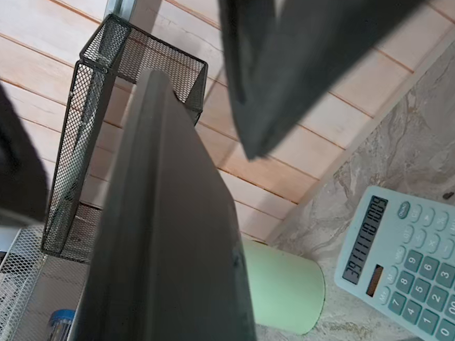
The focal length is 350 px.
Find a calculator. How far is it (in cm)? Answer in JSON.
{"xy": [423, 251], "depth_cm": 33.4}
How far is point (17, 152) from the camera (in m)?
0.087
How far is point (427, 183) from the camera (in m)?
0.377
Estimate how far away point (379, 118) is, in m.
0.491
